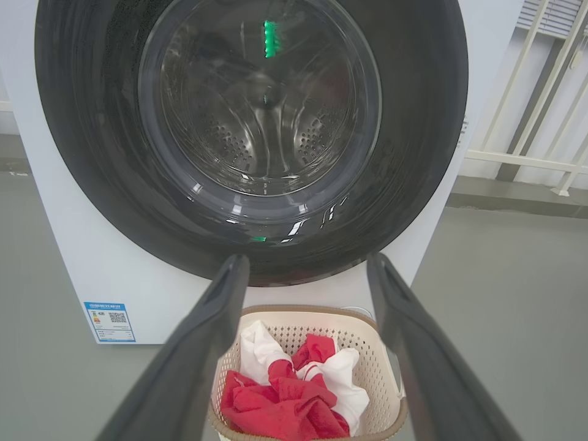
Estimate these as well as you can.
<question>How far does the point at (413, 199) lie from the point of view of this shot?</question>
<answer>I'd say 39.7 cm.</answer>
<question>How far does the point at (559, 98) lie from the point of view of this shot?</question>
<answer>I'd say 126.2 cm.</answer>
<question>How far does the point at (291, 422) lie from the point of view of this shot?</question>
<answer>I'd say 34.5 cm.</answer>
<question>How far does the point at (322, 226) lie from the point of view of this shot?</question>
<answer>I'd say 43.4 cm.</answer>
